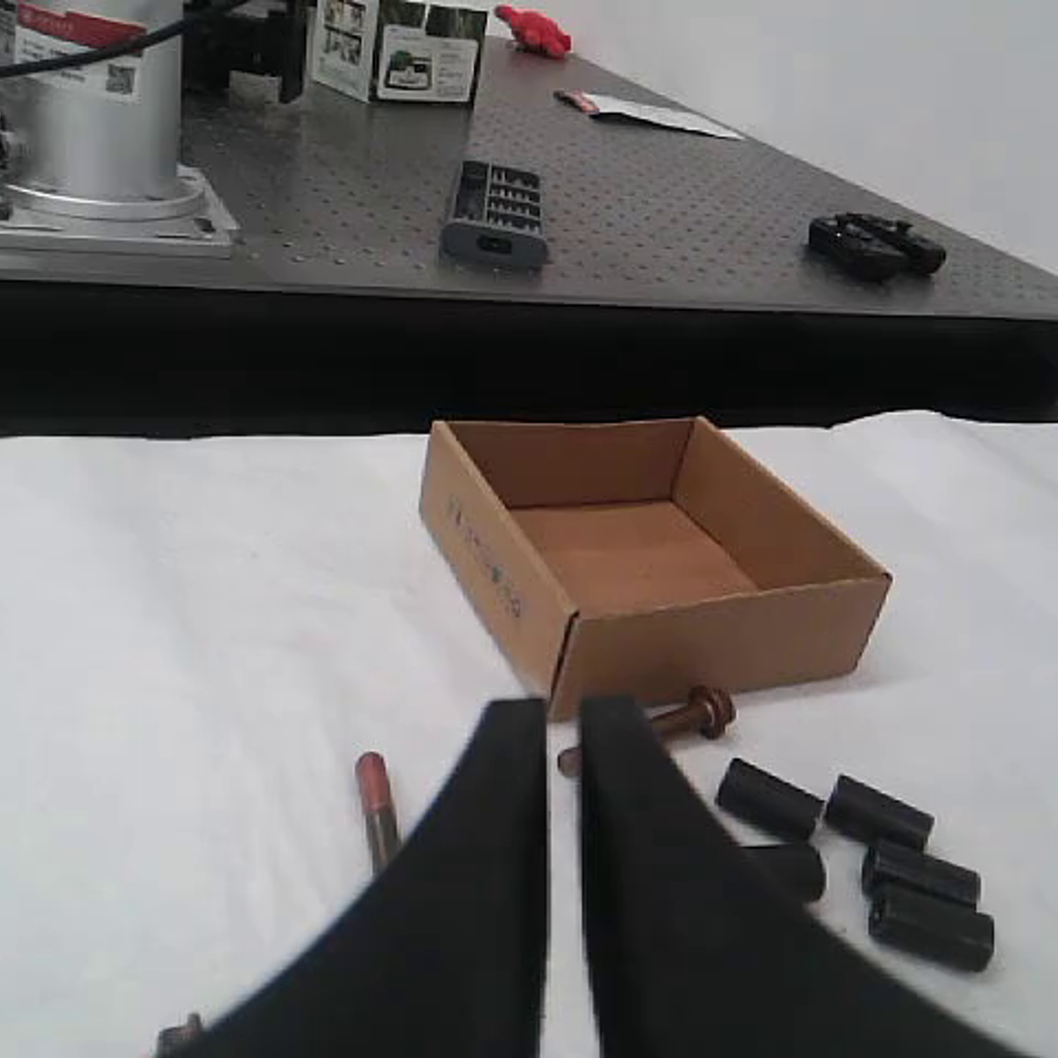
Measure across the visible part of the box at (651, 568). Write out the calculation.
Real size ≈ 17.6 cm
Endpoints: (455, 570), (878, 566)
Size in the image = √((878 - 455)² + (570 - 566)²) = 423 px
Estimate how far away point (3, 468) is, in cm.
47.6
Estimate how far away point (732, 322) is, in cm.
71.9
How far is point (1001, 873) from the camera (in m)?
0.379
